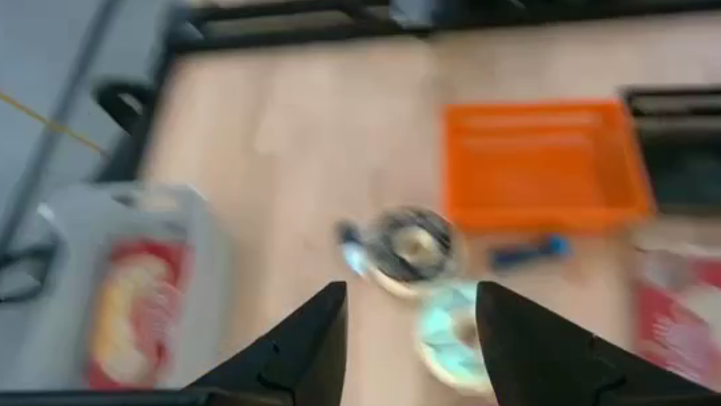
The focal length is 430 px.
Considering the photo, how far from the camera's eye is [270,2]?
1.805ft

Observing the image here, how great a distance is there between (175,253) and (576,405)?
0.371m

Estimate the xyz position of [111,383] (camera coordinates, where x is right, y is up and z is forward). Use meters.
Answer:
(-0.188, -0.137, 0.323)

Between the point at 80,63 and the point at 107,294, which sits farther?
the point at 80,63

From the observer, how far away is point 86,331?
1.163 ft

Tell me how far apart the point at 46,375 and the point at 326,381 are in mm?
354

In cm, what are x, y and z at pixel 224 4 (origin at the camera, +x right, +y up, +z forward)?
(-17.2, 25.2, 56.2)

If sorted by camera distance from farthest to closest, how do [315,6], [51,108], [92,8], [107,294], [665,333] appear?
[92,8] > [51,108] > [315,6] > [107,294] > [665,333]

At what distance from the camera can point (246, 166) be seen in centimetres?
45.8

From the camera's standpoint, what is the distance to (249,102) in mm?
501

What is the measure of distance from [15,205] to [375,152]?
5.602ft

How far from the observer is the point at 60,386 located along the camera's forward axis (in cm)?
32.8

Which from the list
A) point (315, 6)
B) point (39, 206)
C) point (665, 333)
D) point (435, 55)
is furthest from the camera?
point (39, 206)

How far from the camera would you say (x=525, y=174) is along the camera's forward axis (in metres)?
0.402

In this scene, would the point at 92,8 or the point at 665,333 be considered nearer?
the point at 665,333

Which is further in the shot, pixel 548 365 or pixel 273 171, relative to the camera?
pixel 273 171

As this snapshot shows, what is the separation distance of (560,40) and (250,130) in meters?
0.355

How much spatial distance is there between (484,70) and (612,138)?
15.7 centimetres

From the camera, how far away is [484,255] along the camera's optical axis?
14.74 inches

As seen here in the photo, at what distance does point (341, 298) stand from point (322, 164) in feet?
1.174

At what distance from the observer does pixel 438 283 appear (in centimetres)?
34.7

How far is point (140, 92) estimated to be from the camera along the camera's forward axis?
503mm

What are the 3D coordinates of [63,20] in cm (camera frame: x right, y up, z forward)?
(-139.0, 85.2, 207.3)
